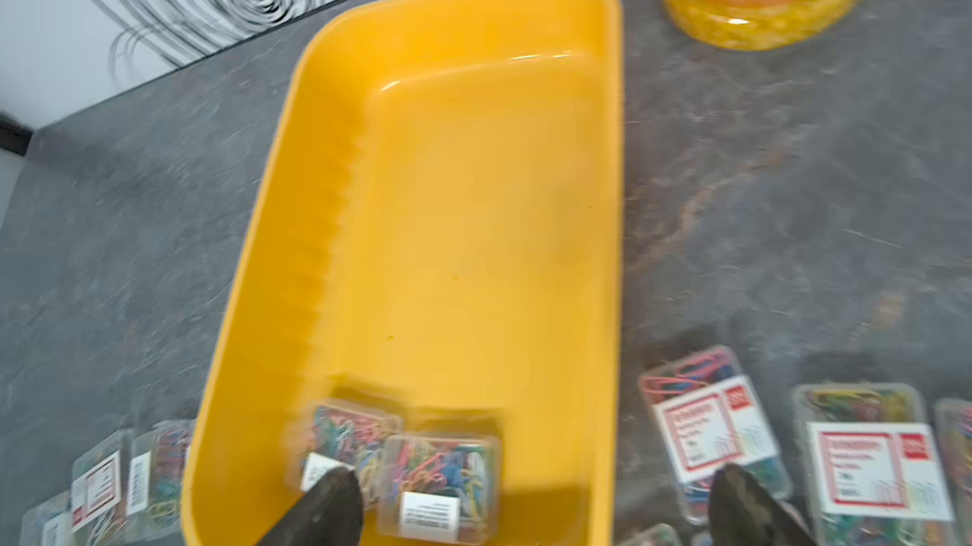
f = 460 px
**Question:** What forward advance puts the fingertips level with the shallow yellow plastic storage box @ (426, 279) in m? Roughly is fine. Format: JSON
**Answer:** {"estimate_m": 0.22}

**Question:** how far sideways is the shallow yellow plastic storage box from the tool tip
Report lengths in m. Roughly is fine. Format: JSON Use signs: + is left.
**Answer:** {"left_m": 0.08}

